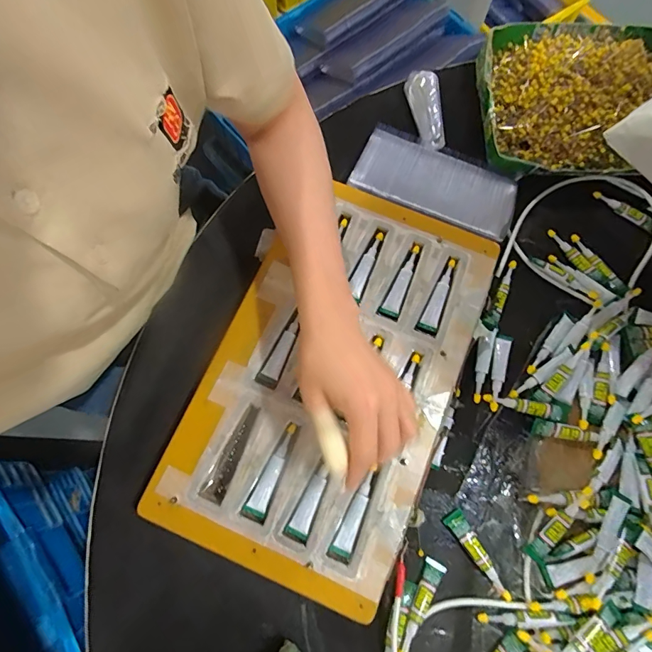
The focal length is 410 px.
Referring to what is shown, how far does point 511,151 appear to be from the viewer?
506 millimetres

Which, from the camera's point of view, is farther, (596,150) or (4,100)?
(596,150)

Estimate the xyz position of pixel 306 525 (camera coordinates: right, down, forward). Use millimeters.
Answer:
(-18, 180, 368)

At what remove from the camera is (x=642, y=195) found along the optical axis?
485mm

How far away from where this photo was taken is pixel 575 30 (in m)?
0.510

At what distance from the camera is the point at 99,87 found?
200 millimetres

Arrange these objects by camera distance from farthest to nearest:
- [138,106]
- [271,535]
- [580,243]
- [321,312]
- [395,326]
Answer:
[580,243], [395,326], [271,535], [321,312], [138,106]

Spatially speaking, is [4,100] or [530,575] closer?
[4,100]

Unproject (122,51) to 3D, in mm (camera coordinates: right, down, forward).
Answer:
(-103, -139, 208)

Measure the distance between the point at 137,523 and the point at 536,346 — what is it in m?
0.449

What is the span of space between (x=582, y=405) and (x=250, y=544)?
0.351 metres

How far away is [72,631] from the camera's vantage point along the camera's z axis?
0.535 metres

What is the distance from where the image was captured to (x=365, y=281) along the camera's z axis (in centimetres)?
42.6

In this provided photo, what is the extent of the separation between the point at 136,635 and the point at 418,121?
63.2 cm

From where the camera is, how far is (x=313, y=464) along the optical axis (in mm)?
373

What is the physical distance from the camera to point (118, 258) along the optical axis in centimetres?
25.4

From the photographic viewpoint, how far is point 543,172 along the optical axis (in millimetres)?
484

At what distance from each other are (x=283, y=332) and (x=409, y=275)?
0.145 m

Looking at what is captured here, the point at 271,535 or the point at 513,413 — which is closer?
the point at 271,535

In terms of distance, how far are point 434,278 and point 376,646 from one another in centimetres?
35.5

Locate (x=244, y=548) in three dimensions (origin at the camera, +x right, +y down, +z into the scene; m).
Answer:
(-0.071, 0.195, 0.358)

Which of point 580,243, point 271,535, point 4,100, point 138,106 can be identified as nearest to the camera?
point 4,100
